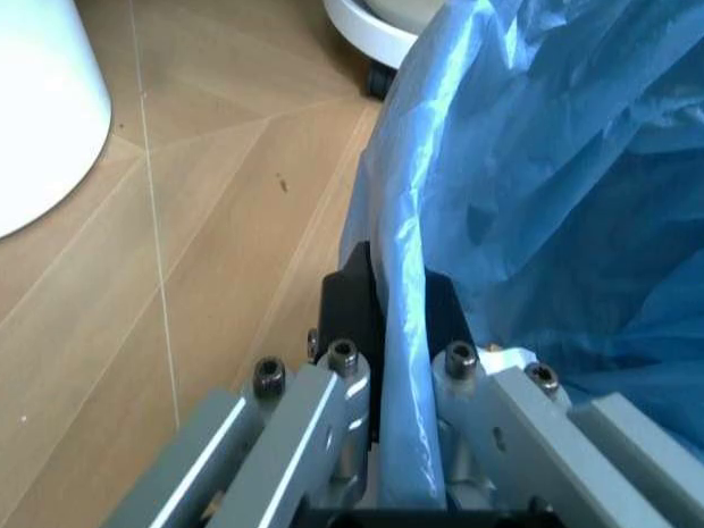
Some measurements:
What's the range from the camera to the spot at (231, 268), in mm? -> 505
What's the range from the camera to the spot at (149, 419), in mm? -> 412
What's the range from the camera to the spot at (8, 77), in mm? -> 416
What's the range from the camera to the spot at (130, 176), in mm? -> 560
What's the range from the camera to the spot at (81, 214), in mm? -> 522
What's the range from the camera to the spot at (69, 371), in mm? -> 426
